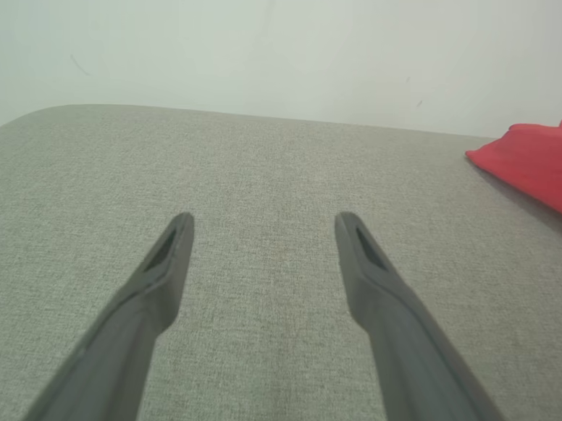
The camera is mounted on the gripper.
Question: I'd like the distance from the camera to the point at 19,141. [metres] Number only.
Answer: 0.358

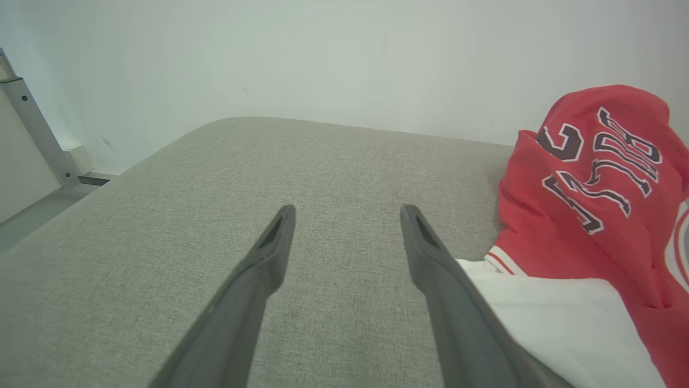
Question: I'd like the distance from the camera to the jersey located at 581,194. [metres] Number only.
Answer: 0.214

